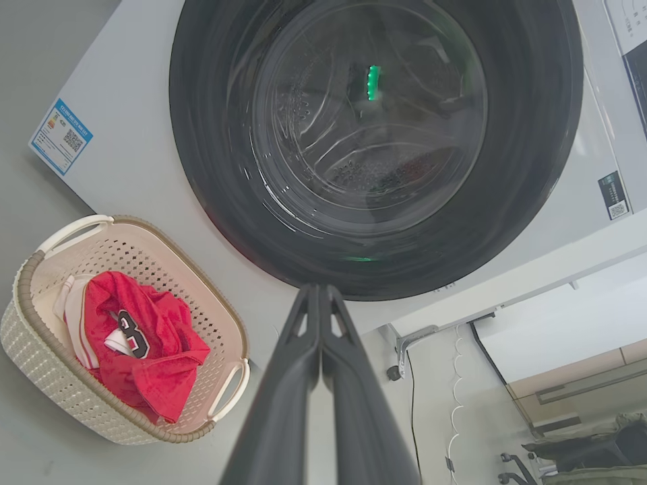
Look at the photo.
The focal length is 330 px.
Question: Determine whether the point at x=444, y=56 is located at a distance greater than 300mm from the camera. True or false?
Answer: True.

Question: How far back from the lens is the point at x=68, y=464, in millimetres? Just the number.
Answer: 371

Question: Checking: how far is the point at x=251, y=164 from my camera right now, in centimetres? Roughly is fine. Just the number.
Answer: 45

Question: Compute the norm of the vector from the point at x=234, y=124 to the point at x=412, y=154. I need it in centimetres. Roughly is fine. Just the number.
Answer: 23

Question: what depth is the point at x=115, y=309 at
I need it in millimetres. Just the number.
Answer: 421

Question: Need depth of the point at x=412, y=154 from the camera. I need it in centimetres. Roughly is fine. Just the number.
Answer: 44

